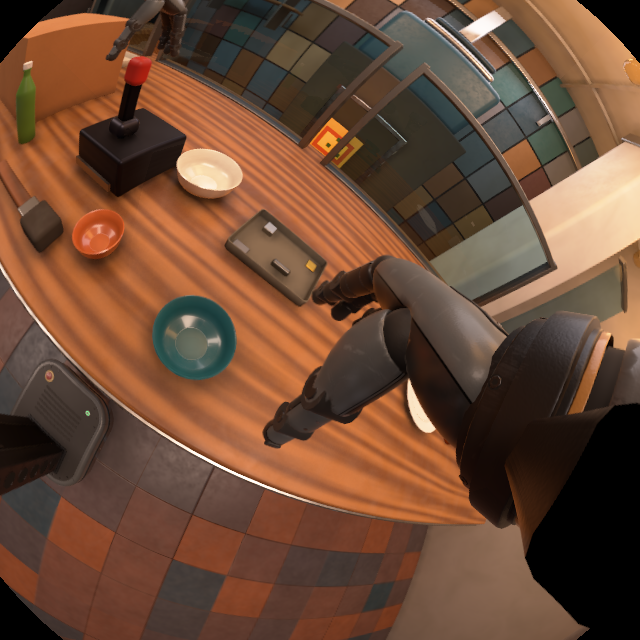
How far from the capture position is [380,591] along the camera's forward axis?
1.138 m

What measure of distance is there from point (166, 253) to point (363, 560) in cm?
222.9

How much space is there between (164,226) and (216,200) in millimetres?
160

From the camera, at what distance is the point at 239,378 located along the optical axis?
409 mm

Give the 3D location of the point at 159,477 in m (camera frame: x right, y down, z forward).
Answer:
(-0.787, 0.773, 0.858)

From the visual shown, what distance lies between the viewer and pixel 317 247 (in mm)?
675

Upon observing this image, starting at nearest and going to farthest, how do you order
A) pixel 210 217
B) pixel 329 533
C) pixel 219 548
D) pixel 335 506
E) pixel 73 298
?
pixel 73 298 → pixel 335 506 → pixel 210 217 → pixel 219 548 → pixel 329 533

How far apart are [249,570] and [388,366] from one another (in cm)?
165.5

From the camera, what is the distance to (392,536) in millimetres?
1466

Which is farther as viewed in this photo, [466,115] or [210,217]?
[466,115]

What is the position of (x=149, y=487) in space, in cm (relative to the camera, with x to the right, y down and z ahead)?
(-82.9, 81.5, 80.2)

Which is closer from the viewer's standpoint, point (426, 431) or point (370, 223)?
point (426, 431)

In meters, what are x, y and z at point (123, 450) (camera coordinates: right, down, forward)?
(-0.944, 0.627, 0.803)

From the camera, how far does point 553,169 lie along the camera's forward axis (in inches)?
56.55

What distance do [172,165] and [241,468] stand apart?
67.8 centimetres

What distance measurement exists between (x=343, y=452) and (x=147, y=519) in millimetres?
1153

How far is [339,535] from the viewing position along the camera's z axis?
4.098 ft

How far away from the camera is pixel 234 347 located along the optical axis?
0.373 meters

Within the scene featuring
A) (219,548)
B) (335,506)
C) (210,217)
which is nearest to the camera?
(335,506)

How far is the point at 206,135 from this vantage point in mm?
580

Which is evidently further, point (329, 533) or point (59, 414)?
point (329, 533)

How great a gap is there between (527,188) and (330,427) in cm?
308.7

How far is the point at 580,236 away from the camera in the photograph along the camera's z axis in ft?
2.839
